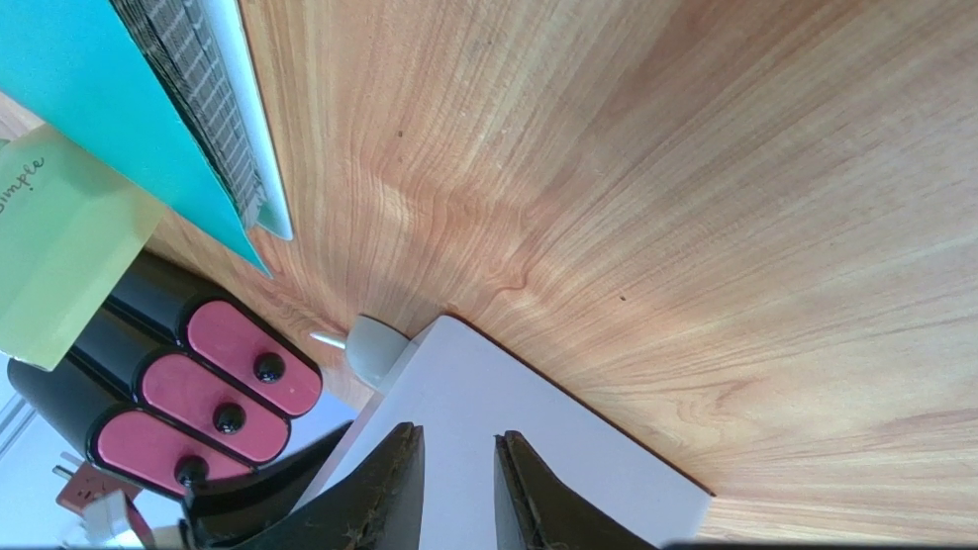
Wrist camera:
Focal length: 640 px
Operator: The yellow mug sits on which side of the fingers, left or right?
Options: right | left
Robot: left
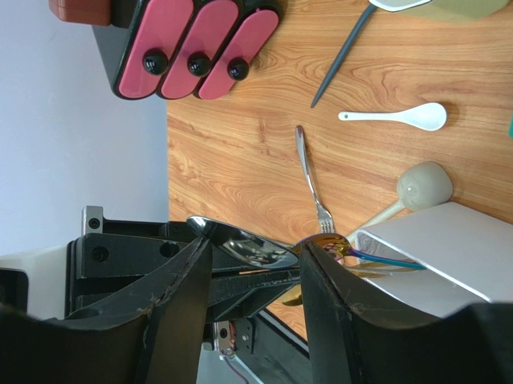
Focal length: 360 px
Operator: The white spoon near (425, 116) sits on which side of the fingers, left or right?
Options: right | left
Robot: right
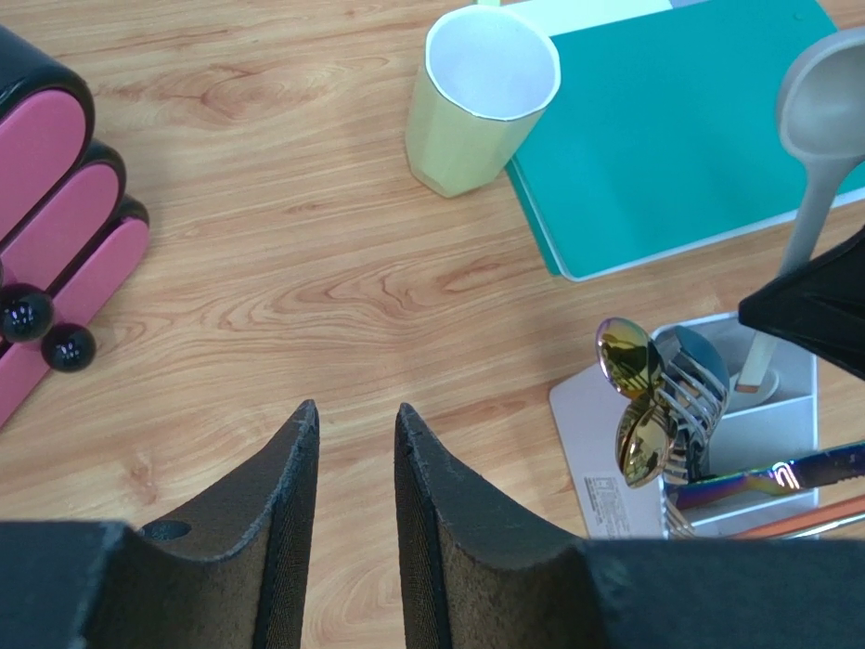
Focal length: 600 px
Operator: The cup sits on which side of the fingers, left or right?
Options: right | left
Robot: right
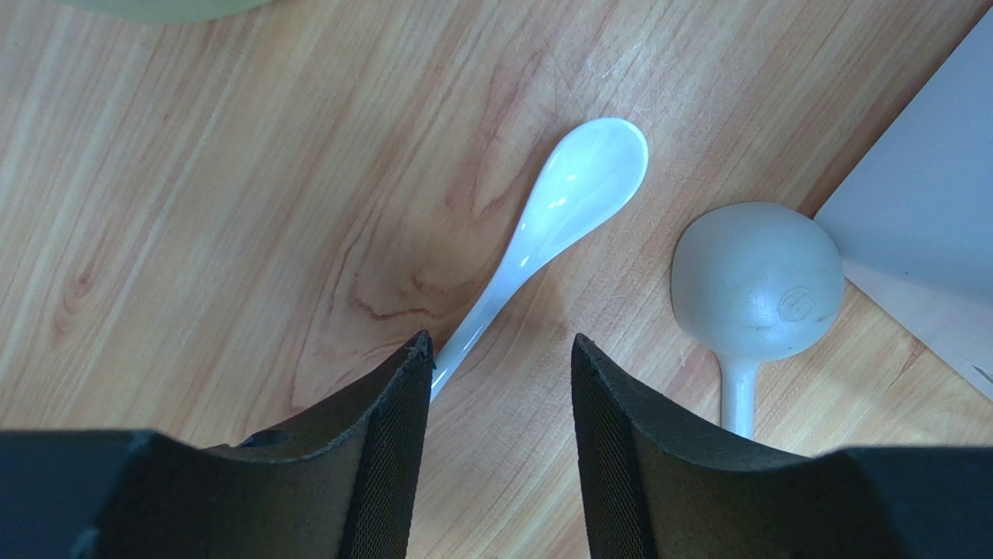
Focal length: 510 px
Operator: The white spoon near (756, 261) sits on which side of the fingers, left or right?
Options: left | right
Robot: right
